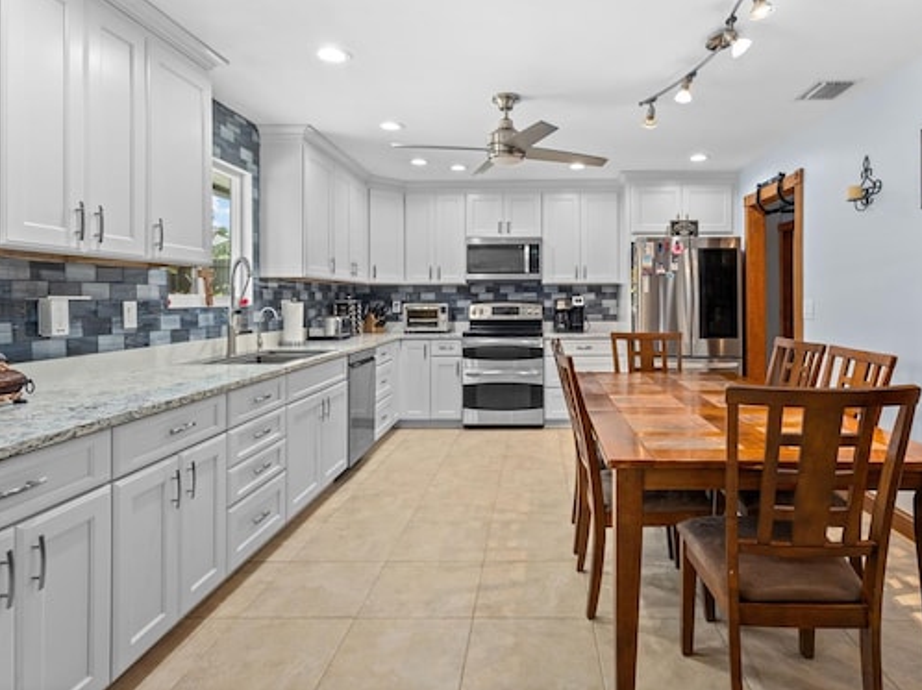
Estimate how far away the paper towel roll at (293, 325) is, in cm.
386.3
